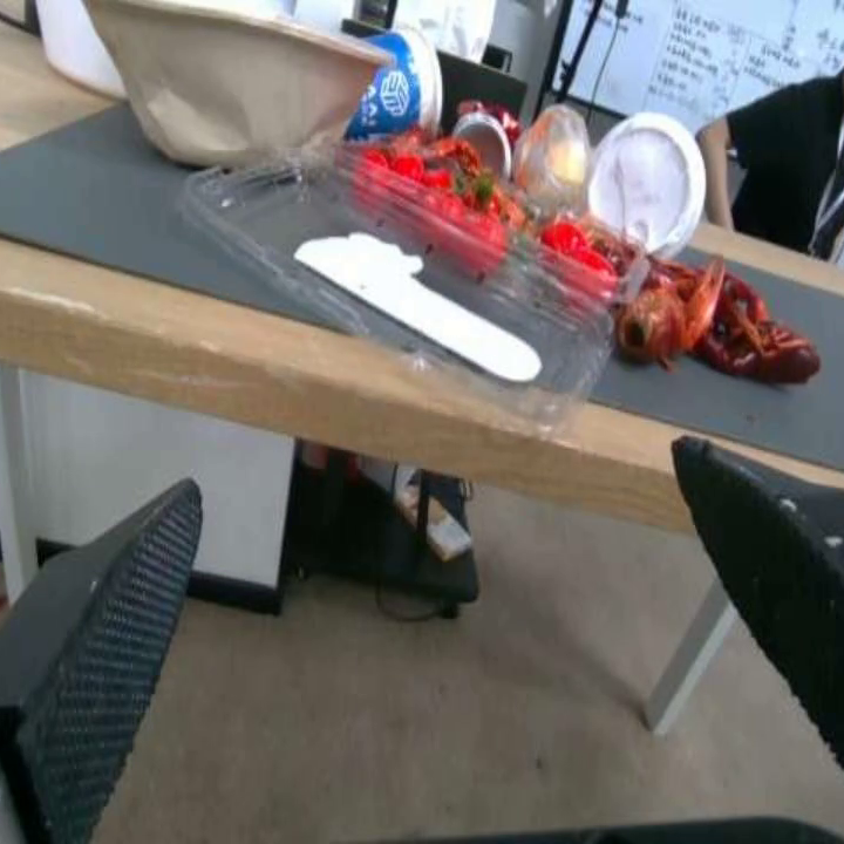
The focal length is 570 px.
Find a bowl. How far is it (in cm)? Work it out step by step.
Pixel: (231, 86)
Edge pixels: (124, 83), (369, 83)
Span in pixels = 369 - 124 = 245 px
Real span ≈ 14.2 cm
Distance from the camera = focal length * real span / span in pixels = 570 * 14.2 / 245 = 33.0 cm
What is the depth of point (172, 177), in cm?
31.6
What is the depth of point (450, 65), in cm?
65.3
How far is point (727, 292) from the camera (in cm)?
35.5
